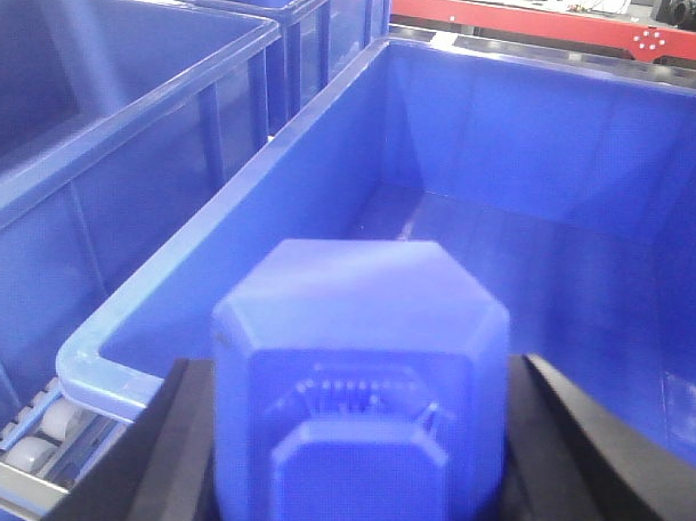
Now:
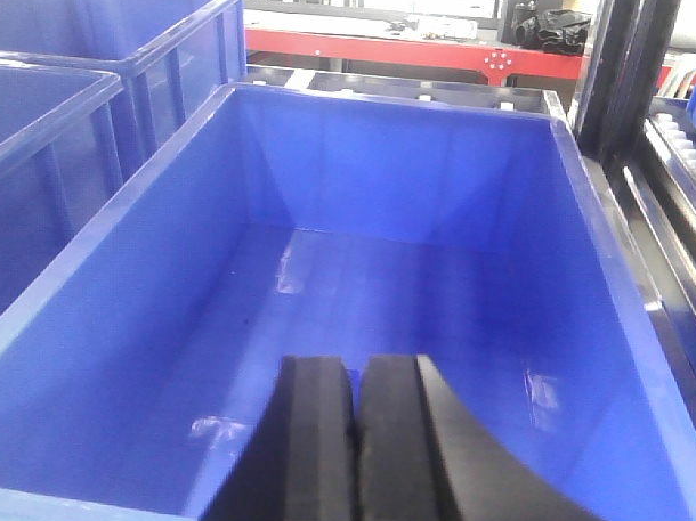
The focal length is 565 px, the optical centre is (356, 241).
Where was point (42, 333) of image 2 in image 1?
[210, 254]
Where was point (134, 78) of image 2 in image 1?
[289, 27]
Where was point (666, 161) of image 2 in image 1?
out of view
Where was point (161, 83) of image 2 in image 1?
[307, 35]
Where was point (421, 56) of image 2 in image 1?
[564, 29]
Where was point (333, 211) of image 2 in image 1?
[467, 178]
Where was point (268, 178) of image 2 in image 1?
[406, 137]
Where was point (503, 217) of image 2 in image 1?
[656, 204]
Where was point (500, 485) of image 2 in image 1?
on the gripper
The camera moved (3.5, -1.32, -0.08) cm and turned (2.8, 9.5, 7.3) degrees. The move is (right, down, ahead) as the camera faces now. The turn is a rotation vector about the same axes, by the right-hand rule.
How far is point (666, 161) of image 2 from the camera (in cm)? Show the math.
Match in image 1: out of view, so can't triangulate
Estimated depth ≈ 82.3 cm
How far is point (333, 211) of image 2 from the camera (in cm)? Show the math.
Match in image 1: (467, 178)
Lens distortion: small
Without the rotation = (467, 178) rotated by (-2.8, -9.5, -7.3) degrees = (365, 199)
Parallax in x = 365 − 333 = 32 px
Pixels from centre = 365 − 356 = 9 px
Depth = (focal length × move right − pixels from centre × move ahead) / parallax = (565 × 3.5 − 9 × (-0.08)) / 32 = (1977.5 − (-0.72)) / 32 = 1978.22 / 32 = 61.8 cm
